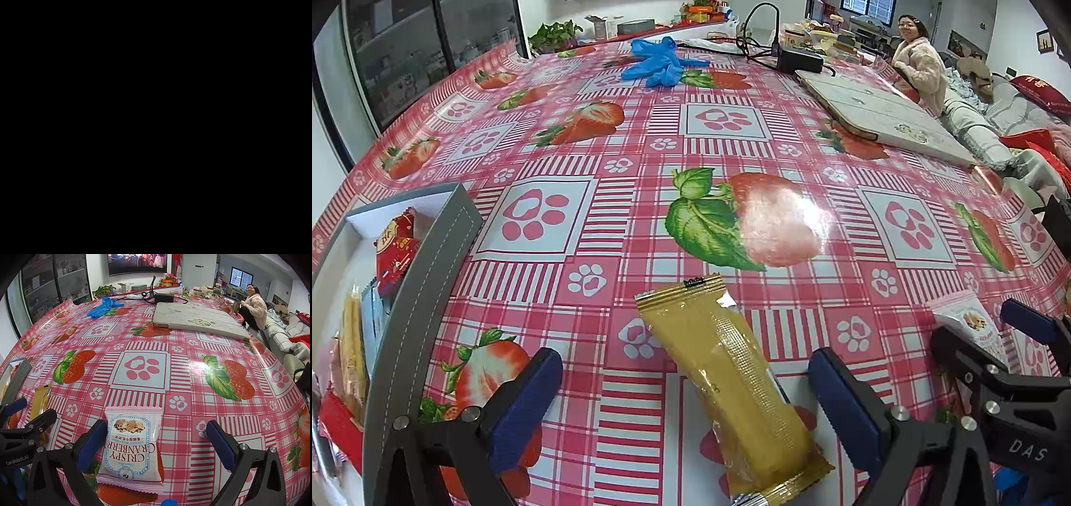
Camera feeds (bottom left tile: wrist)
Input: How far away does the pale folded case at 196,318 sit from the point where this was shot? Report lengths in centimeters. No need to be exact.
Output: around 24 centimeters
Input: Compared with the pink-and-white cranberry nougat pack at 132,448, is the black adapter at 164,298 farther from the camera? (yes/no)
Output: yes
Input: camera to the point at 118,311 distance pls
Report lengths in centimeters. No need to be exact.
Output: around 30 centimeters
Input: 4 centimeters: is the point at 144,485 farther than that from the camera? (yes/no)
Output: yes
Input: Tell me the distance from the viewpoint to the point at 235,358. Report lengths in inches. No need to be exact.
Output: around 7 inches
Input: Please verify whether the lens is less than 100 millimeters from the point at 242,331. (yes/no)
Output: no
